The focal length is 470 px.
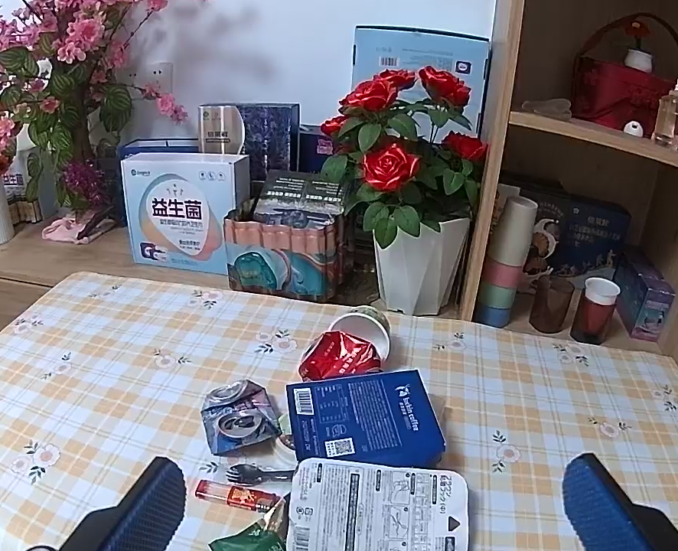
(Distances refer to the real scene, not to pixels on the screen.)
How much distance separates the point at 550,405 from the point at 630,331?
361 mm

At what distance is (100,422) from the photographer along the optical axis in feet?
1.71

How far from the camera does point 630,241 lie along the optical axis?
936mm

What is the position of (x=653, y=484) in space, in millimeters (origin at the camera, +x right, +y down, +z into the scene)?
(388, 250, 446)

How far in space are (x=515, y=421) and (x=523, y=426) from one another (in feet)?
0.04

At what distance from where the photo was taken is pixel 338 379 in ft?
1.71

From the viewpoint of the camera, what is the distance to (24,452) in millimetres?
460

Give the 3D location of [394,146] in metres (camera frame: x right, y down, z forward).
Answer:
(0.078, -0.188, 0.664)

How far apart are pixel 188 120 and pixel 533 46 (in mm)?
837

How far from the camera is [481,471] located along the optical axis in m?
0.48

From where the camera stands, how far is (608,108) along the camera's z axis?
0.73 m

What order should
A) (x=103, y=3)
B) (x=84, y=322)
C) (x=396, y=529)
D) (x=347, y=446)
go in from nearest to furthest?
(x=396, y=529) → (x=347, y=446) → (x=84, y=322) → (x=103, y=3)

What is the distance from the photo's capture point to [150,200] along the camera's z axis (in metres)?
0.92

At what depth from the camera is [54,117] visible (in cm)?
102.3

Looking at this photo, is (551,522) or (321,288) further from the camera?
(321,288)

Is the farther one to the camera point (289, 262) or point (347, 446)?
point (289, 262)

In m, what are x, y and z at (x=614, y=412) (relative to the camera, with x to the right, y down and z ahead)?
(0.392, 0.188, 0.570)

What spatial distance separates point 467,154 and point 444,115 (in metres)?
0.08

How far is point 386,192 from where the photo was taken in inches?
25.80

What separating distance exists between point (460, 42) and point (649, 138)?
405 millimetres

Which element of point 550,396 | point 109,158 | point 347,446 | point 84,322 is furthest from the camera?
point 109,158

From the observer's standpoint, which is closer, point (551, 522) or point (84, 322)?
point (551, 522)

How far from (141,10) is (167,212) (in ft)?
1.94
